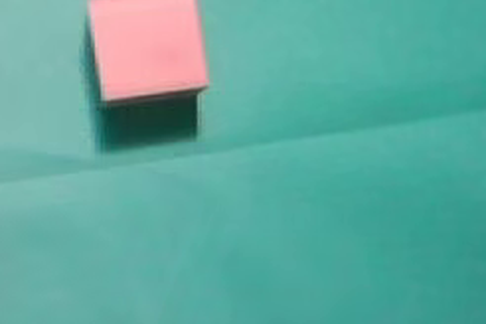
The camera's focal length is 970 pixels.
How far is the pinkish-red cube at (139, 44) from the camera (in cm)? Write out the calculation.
Physical size ≈ 3.0 cm
Endpoints: (93, 50), (201, 37)
Size in pixels = √((201 − 93)² + (50 − 37)²) = 109 px
Distance = focal length × physical size ÷ size in pixels = 970 × 3.0 ÷ 109 = 26.7 cm
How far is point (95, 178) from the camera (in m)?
0.301
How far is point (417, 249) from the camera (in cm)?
32.9
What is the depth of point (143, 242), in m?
0.303
